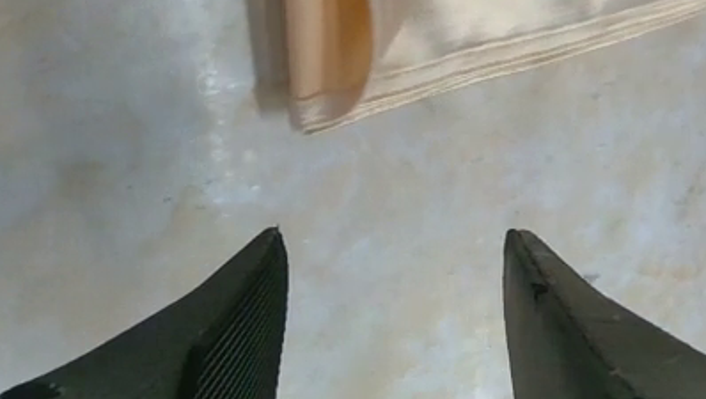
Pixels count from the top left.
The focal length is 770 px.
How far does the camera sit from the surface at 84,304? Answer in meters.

0.180 meters, roughly.

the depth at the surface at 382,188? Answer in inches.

About 8.7 inches.

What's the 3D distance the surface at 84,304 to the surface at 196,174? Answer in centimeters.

3.9 centimeters or so.

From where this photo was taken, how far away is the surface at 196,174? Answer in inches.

About 7.3 inches from the camera.

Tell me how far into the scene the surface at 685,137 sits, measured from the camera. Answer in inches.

Depth: 11.9 inches.

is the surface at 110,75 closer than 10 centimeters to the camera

no

